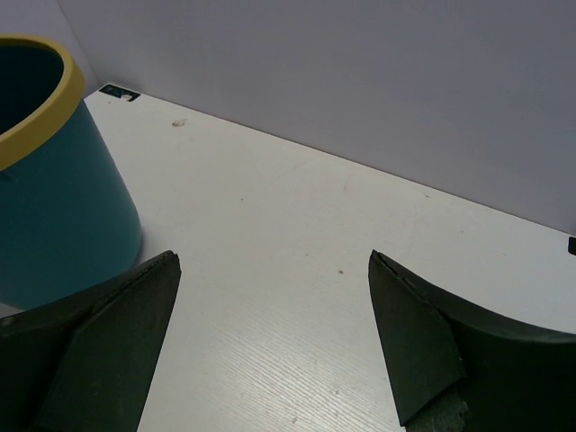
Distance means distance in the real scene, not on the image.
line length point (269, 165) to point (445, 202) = 30.7 cm
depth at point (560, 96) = 40.5 cm
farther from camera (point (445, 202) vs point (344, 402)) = Point (445, 202)
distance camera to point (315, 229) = 54.8 cm
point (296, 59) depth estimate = 54.9 cm
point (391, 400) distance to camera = 39.3 cm
